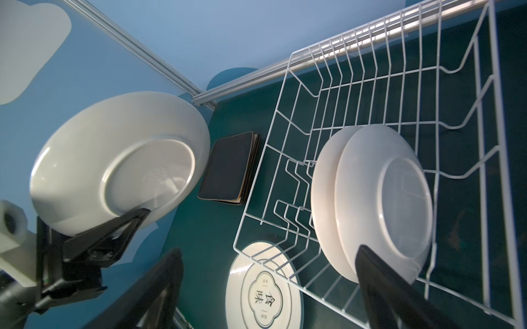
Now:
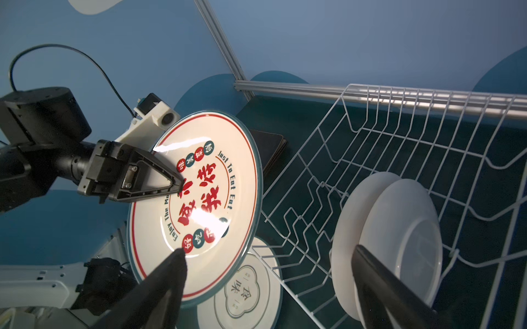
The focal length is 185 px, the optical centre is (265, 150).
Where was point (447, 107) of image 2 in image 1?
[387, 34]
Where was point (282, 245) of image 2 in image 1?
[286, 238]
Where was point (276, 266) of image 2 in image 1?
[285, 263]
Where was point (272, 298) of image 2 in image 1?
[293, 294]
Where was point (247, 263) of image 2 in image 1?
[260, 270]
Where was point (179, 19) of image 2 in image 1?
[106, 63]
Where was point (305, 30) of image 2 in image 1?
[229, 20]
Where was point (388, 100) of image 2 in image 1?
[333, 52]
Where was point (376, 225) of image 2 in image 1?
[346, 187]
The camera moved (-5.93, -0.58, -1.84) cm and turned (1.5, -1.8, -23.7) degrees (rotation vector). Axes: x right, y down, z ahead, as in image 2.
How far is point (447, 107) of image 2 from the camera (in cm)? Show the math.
Match in image 1: (387, 34)
Lens distortion: small, but non-square pixels can throw off triangulation
Estimated depth ≈ 37.9 cm
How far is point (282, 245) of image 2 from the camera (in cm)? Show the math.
Match in image 1: (286, 238)
Lens distortion: small, but non-square pixels can throw off triangulation
Estimated depth ≈ 41.2 cm
